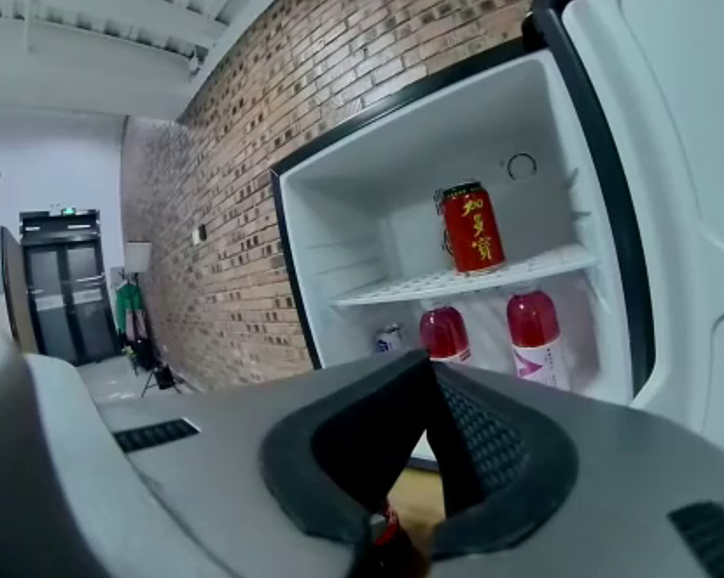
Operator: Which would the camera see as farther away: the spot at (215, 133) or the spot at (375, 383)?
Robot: the spot at (215, 133)
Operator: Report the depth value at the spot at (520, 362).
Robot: 29.9 cm
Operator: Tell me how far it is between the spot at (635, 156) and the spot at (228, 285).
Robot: 170.9 cm
